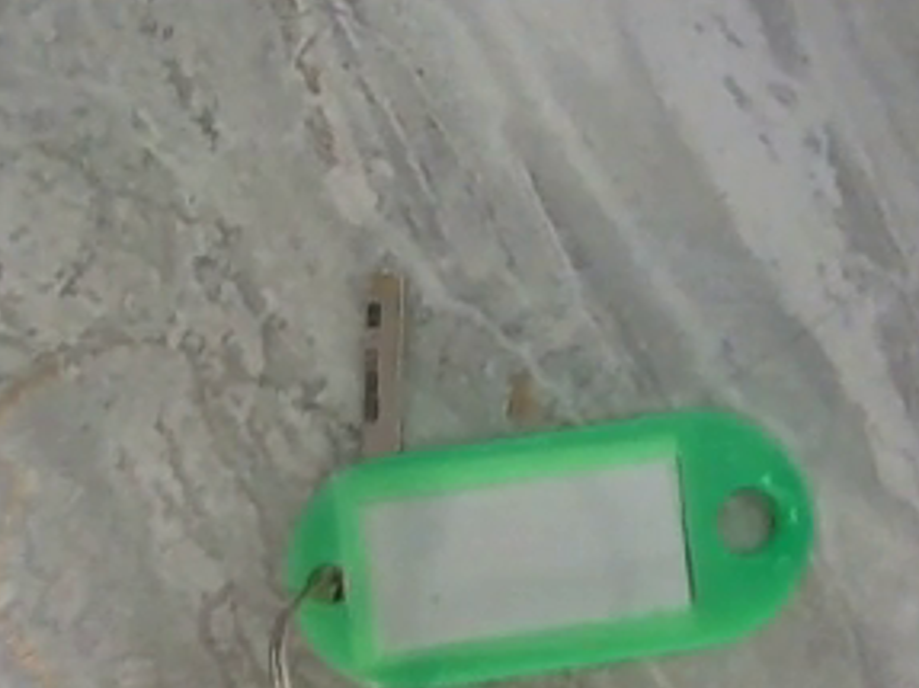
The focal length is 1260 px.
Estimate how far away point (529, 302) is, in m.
0.118
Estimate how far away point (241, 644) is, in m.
0.123
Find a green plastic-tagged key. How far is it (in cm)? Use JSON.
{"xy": [635, 539], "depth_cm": 11.7}
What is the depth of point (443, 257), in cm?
11.9
